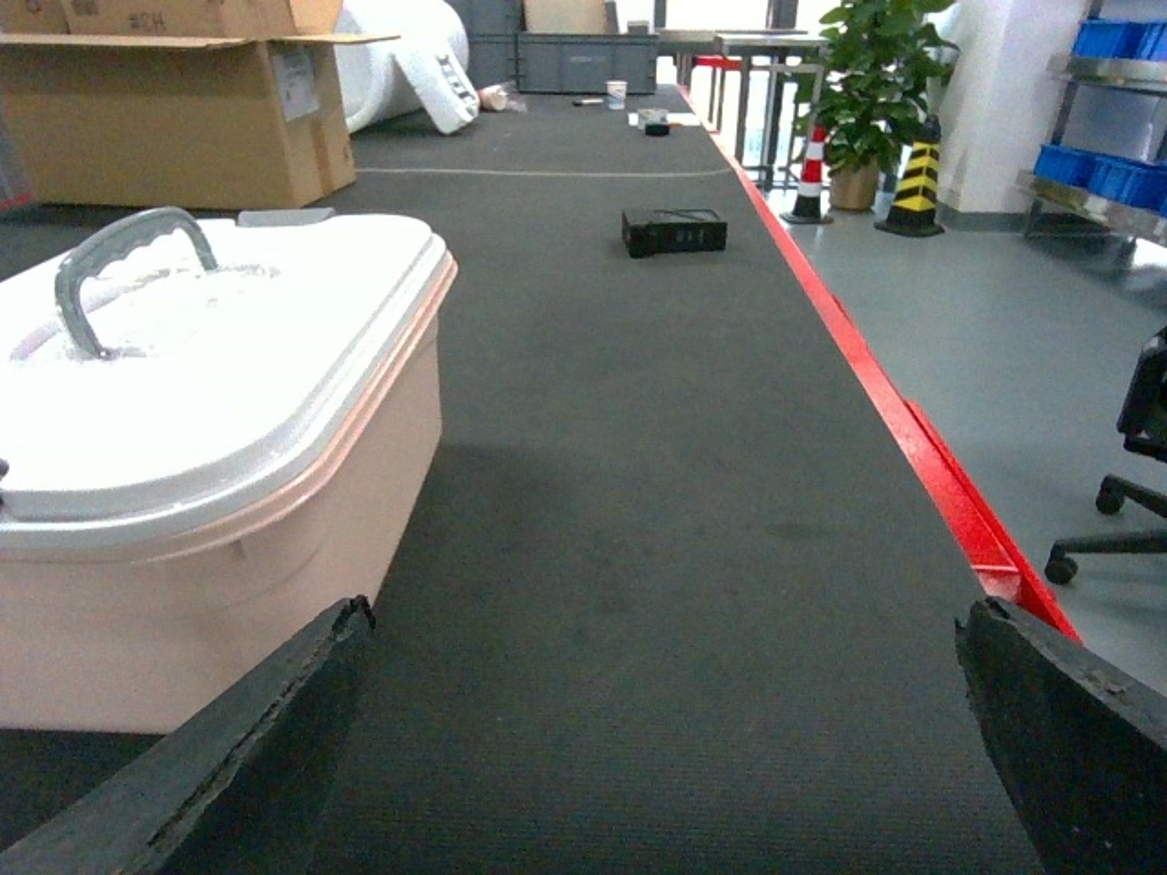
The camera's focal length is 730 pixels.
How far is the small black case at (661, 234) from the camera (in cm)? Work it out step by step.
Physical size: about 14.8 cm
Opposite edges: (622, 234), (726, 234)
Size in the image = 726 - 622 = 104 px
Distance from the camera = focal length * physical size / size in the image = 730 * 14.8 / 104 = 103.9 cm
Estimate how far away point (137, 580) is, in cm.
25.4
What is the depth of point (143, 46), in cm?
101.3
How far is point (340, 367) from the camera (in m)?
0.308
